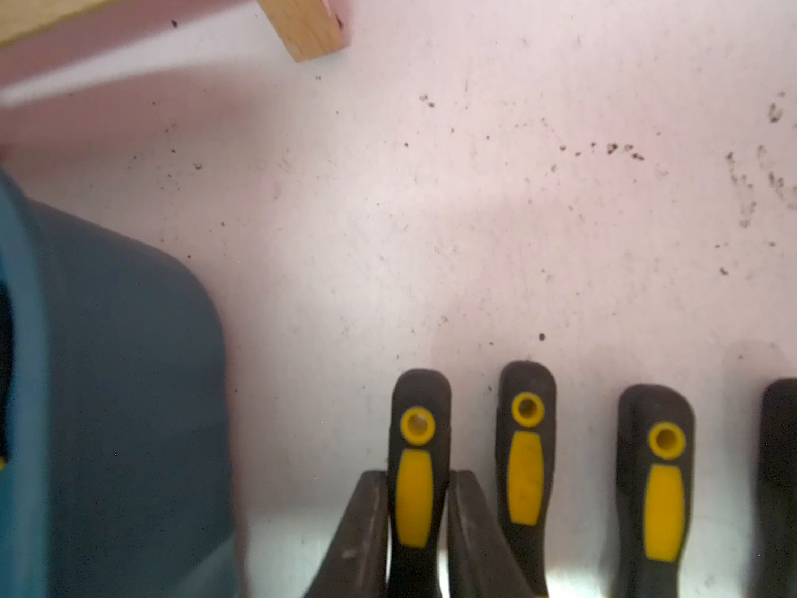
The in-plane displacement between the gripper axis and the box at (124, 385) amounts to 7cm to the left and 3cm up.
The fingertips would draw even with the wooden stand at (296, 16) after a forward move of 8cm.
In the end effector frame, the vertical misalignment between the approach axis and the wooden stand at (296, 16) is 11cm up.
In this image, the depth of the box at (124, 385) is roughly 8cm.
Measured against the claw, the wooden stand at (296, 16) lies left.
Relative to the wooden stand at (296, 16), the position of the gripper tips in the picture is lower.
